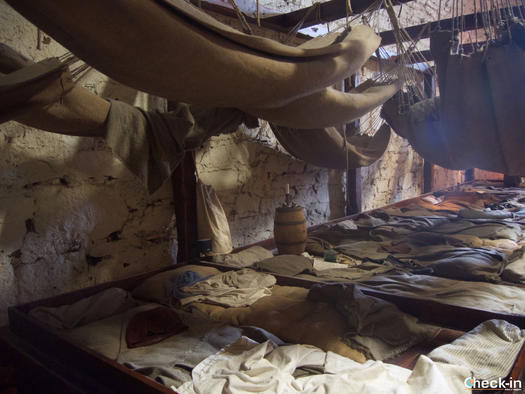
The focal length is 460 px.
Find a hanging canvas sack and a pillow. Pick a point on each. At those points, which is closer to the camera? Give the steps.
Hanging canvas sack: at (212, 219), depth: about 348.6 cm
Pillow: at (159, 280), depth: about 296.9 cm
Compare the depths: 296.9 < 348.6
Answer: pillow
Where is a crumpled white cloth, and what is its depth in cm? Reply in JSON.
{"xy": [231, 289], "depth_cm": 283.7}
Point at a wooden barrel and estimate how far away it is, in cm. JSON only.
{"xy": [289, 230], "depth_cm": 359.0}
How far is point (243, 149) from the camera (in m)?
4.227
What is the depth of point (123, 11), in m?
1.609
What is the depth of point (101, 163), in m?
3.155
